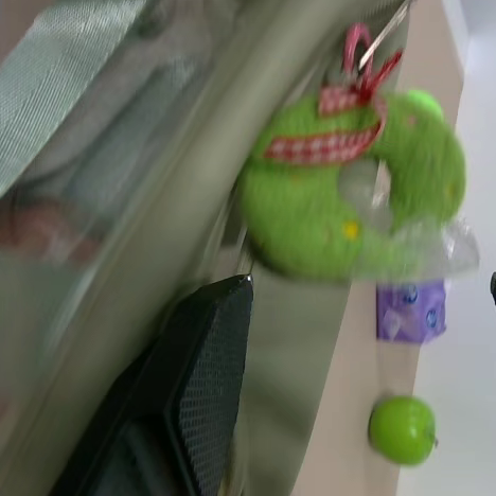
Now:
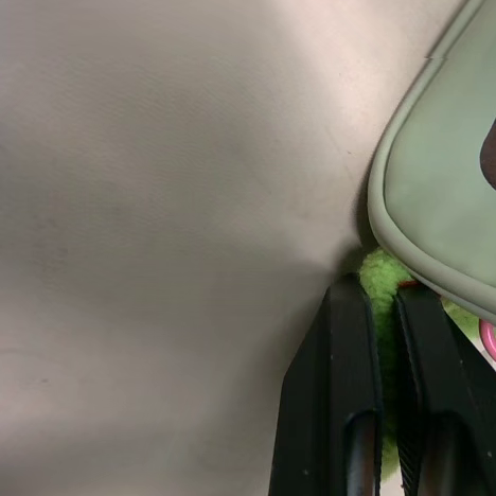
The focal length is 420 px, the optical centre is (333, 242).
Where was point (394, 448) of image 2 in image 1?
on the gripper
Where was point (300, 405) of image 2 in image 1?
on the gripper
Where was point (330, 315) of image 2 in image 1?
on the gripper
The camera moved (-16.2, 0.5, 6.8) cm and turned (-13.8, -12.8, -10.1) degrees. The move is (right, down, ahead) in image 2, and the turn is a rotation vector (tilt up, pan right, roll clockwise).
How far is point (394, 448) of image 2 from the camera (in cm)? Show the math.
Match in image 1: it moves with the camera, so can't triangulate
Depth by eye ≈ 7.5 cm
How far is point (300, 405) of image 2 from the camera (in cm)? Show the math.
Match in image 1: it moves with the camera, so can't triangulate
Depth by eye ≈ 6.1 cm
